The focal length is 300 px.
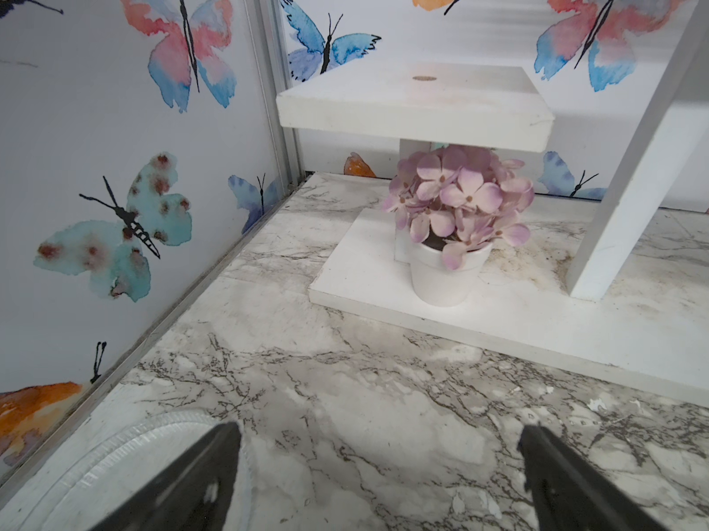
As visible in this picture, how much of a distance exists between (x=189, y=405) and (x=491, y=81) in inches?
11.62

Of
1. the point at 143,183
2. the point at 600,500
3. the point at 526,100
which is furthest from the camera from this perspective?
the point at 143,183

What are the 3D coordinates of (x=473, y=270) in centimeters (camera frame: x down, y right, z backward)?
(0.4, 9.0, -21.8)

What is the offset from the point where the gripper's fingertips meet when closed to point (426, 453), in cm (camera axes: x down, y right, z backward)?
(5.9, 3.8, -8.8)

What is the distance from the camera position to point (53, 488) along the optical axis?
187mm

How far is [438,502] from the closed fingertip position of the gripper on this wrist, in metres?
0.109

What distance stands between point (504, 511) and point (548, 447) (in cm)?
12.1

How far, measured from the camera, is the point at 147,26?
294 mm

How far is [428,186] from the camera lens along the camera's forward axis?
0.192 meters

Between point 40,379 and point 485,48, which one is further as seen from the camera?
point 485,48

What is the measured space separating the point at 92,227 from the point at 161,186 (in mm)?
75

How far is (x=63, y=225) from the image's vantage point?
255 millimetres

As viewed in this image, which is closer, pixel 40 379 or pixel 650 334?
pixel 650 334

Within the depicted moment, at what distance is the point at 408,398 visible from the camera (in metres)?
0.209

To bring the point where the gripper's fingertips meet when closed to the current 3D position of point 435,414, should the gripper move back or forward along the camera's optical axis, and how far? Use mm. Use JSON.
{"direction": "forward", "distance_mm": 106}

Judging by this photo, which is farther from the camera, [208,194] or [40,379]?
[208,194]

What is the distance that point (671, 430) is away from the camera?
0.178 meters

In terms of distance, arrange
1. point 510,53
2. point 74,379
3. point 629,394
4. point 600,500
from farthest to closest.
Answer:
point 510,53
point 74,379
point 629,394
point 600,500

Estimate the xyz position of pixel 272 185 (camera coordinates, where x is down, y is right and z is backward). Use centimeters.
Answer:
(-12.1, -13.1, -50.1)

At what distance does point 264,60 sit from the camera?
429 mm

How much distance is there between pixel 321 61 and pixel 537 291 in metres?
0.403

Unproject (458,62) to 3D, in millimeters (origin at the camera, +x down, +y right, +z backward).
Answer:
(-247, 137, -383)

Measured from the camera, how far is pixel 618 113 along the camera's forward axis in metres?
0.366

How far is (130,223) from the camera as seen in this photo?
30.3 cm

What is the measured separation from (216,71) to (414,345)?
0.372 meters

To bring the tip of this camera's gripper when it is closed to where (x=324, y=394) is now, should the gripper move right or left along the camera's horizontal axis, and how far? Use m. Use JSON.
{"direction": "left", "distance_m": 0.029}

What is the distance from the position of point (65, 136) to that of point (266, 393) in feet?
0.788
